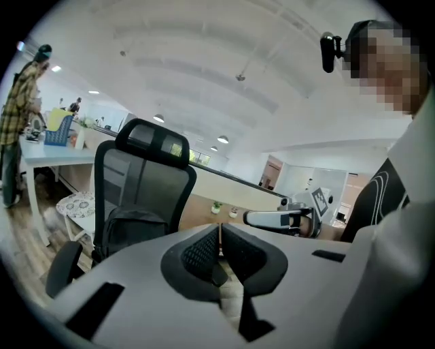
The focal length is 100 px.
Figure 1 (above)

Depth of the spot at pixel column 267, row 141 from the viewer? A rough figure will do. 328 cm.
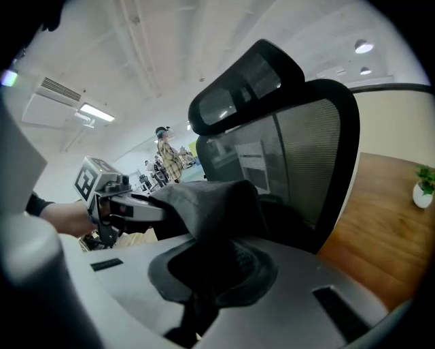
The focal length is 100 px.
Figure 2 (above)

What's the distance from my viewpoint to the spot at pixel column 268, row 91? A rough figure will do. 18 cm.
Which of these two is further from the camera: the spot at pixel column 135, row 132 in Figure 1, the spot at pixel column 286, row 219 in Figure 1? The spot at pixel column 135, row 132 in Figure 1.
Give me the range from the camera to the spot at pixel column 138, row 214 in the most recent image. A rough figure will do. 14 cm.
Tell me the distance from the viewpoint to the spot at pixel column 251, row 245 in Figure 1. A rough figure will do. 6 cm.
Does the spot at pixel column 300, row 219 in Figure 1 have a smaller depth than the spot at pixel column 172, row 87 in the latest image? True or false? True.
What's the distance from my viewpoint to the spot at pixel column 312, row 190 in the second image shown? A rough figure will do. 20 cm.
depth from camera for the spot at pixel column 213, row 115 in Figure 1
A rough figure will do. 413 cm.
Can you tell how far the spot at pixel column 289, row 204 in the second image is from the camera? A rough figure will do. 25 cm.
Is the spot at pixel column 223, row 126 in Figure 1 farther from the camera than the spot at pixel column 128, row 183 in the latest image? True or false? True.
